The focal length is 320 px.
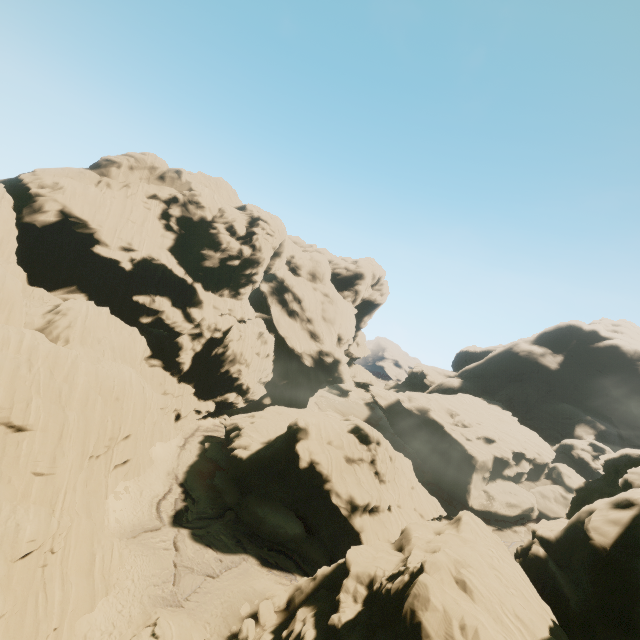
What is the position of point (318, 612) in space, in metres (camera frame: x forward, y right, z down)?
(20.03, -0.09, 18.31)

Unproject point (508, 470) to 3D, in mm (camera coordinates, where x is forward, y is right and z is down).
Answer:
(56219, 33116, 26440)

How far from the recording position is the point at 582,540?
2439cm

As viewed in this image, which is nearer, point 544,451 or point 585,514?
point 585,514

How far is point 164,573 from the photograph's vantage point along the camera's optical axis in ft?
79.3

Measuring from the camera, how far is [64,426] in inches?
878

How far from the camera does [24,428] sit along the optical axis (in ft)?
68.2

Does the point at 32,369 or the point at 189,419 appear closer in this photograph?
the point at 32,369

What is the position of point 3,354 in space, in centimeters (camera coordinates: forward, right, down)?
(2245, -2221, 242)

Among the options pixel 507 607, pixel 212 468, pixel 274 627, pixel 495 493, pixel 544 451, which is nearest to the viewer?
pixel 507 607

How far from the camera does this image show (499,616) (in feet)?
51.2

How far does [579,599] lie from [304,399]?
5437 centimetres

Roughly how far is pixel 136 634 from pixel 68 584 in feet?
16.6

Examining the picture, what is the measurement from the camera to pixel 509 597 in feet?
54.2

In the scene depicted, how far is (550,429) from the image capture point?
73500 millimetres

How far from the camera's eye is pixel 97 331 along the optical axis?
129 ft

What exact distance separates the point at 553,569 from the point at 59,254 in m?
64.1

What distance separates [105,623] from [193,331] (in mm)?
35486

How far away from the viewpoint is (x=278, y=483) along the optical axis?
115 ft

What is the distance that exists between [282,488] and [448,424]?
1633 inches

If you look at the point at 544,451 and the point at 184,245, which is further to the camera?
the point at 544,451

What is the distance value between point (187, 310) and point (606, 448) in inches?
3273

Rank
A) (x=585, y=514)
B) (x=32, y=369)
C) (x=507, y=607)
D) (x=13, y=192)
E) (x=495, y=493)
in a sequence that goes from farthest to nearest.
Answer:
(x=495, y=493) > (x=13, y=192) > (x=585, y=514) > (x=32, y=369) > (x=507, y=607)
